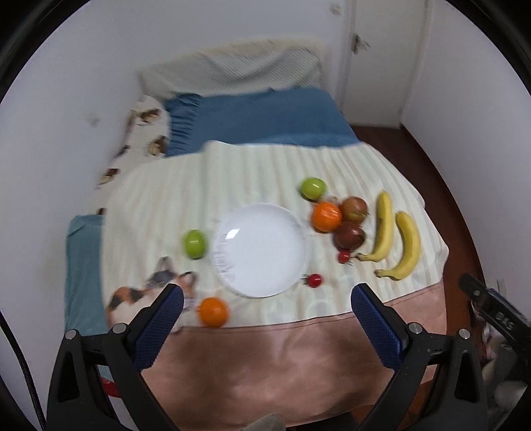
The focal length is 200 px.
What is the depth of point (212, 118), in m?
1.036
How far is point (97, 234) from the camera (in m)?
0.363
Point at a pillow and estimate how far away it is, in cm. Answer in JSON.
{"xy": [232, 73], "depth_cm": 115.2}
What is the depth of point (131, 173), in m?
0.429
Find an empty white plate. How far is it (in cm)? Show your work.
Position in the image: (261, 245)
Endpoints: (211, 261), (308, 240)
Size in the image = √((308 - 211)² + (261 - 240)²) = 99 px
Real size ≈ 18.0 cm
Distance = focal length · real size / size in the image = 200 · 18.0 / 99 = 36.4 cm
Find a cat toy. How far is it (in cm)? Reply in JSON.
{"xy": [145, 294], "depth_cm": 29.4}
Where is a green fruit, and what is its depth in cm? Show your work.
Position in the image: (313, 188)
Endpoints: (301, 183), (324, 195)
Size in the image = √((324 - 301)² + (195 - 183)²) = 26 px
Real size ≈ 5.0 cm
Distance = focal length · real size / size in the image = 200 · 5.0 / 26 = 38.5 cm
